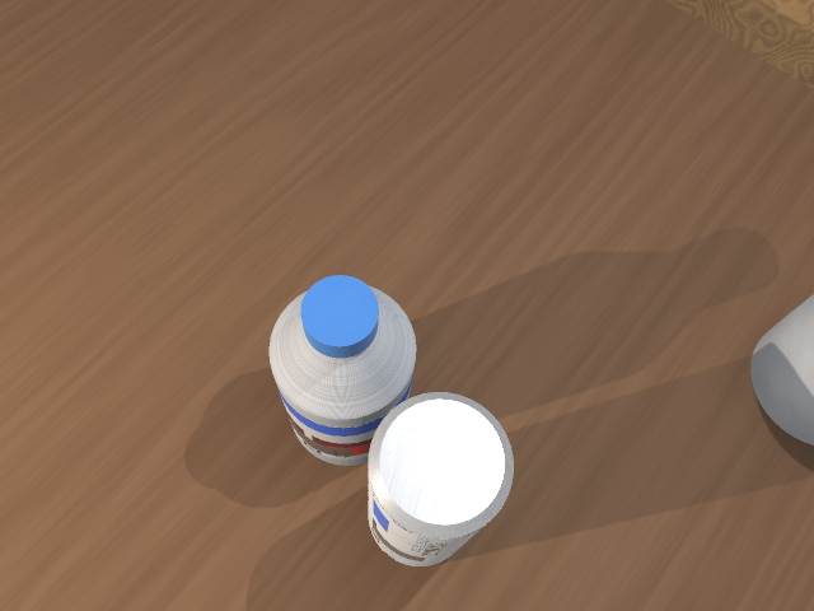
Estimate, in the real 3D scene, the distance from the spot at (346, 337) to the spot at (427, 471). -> Approx. 5.8 cm.
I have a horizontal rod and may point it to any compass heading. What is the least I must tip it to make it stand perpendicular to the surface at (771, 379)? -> Approx. 2°.
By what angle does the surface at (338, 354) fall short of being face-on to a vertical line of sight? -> Approx. 89°.
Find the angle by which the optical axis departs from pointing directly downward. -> Approx. 24°.
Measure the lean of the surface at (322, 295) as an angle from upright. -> Approx. 90°.
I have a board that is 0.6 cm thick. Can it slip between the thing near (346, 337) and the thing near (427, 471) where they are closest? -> Yes.
